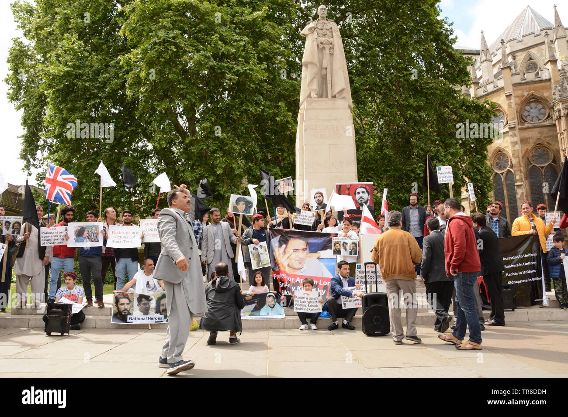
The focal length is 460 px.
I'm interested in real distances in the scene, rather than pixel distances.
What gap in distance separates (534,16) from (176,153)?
61.2 meters

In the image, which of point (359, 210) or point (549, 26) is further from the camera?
point (549, 26)

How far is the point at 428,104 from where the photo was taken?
23.9 meters

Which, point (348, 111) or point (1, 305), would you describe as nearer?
point (1, 305)

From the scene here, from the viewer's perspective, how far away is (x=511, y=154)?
4809 cm

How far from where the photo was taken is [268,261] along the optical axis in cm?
967

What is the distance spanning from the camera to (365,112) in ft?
80.8

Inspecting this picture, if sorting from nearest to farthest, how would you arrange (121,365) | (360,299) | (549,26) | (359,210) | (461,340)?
(121,365)
(461,340)
(360,299)
(359,210)
(549,26)

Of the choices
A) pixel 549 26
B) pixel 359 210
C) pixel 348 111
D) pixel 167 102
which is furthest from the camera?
pixel 549 26

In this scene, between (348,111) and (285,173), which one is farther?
(285,173)

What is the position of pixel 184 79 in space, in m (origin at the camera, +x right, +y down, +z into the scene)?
(-4.16, -5.42, 19.17)

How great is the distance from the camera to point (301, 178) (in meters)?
15.6

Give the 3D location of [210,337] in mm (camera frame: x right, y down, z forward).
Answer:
(-1156, 2040, 7234)

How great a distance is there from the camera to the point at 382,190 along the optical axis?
22.5 metres

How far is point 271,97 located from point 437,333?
16398mm

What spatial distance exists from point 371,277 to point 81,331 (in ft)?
18.7

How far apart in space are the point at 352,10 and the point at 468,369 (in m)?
24.3

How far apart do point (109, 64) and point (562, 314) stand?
20.4 meters

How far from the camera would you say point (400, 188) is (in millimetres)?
23141

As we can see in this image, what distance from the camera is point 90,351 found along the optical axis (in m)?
6.66

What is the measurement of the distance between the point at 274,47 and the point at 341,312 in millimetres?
15647

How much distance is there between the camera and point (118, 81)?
20.3m

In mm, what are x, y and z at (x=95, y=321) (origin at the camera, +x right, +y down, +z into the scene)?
(-3692, 2215, 8945)
